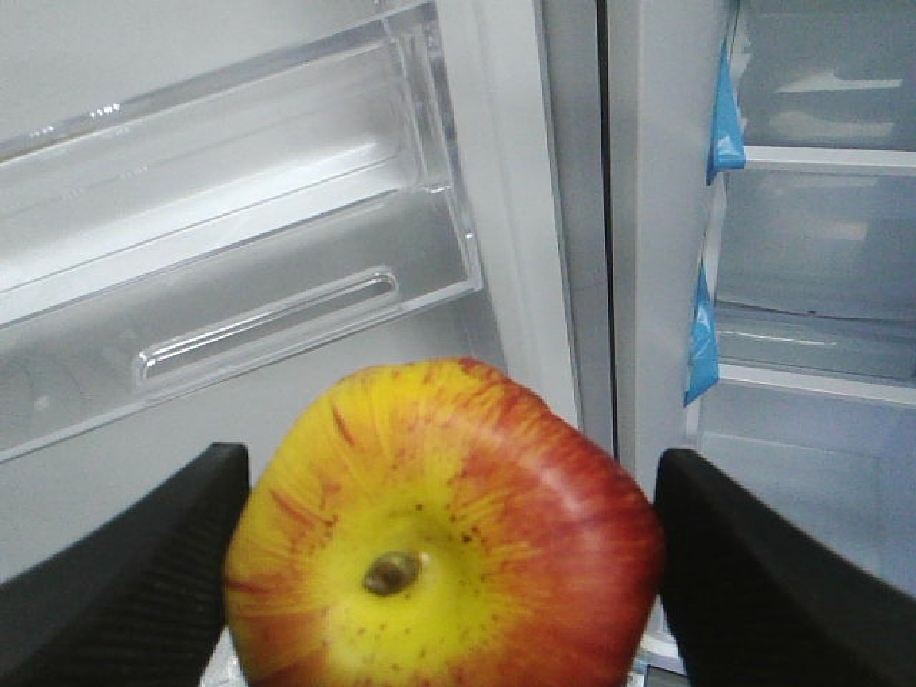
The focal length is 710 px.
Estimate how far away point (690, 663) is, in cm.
10.5
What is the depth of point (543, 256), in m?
0.28
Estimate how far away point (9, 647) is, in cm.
6.2
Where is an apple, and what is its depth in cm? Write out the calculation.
Pixel: (444, 530)
Edges: (239, 522), (656, 522)
Span in pixels = 656 - 239 = 417 px
Real span ≈ 5.7 cm
Distance = focal length · real span / span in pixels = 710 · 5.7 / 417 = 9.7 cm
